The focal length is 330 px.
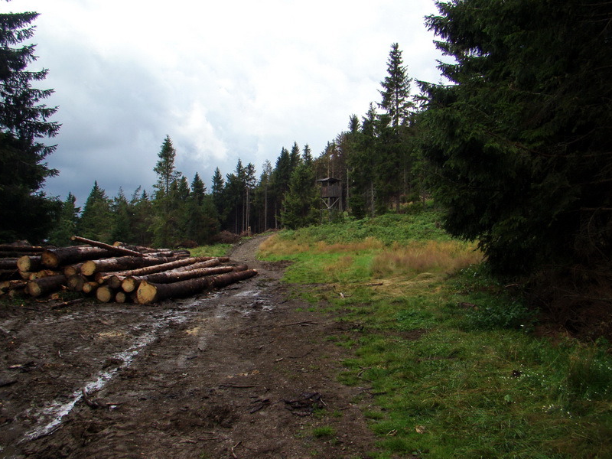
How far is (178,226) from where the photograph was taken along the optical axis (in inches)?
1792

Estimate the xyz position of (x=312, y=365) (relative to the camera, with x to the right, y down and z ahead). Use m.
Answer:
(0.10, 2.15, 5.31)

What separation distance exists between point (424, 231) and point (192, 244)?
30.7m

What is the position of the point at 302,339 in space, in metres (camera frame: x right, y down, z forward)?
(-0.08, 2.19, 6.70)

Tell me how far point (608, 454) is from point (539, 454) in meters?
0.44

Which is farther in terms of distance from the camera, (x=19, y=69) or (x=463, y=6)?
(x=19, y=69)

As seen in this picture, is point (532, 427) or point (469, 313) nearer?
point (532, 427)

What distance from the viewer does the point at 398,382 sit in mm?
4463

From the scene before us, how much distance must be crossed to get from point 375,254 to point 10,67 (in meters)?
21.6

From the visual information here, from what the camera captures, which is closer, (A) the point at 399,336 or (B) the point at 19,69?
(A) the point at 399,336

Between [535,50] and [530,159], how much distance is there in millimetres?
1997

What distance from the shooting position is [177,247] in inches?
1744

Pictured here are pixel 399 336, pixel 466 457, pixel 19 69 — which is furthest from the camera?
pixel 19 69

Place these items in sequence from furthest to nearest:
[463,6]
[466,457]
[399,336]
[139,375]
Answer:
1. [463,6]
2. [399,336]
3. [139,375]
4. [466,457]

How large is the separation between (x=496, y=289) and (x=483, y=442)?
246 inches

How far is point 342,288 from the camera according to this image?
1182cm

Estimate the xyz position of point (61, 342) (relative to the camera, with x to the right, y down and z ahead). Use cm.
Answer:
(-453, 209, 607)

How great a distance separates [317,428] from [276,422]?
477 millimetres

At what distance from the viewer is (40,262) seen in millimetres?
10044

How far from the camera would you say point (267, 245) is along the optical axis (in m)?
32.2

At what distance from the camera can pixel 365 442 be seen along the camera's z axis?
10.6 ft

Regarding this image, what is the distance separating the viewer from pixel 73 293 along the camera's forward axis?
9.91 m

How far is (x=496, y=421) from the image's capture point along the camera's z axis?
10.8 feet
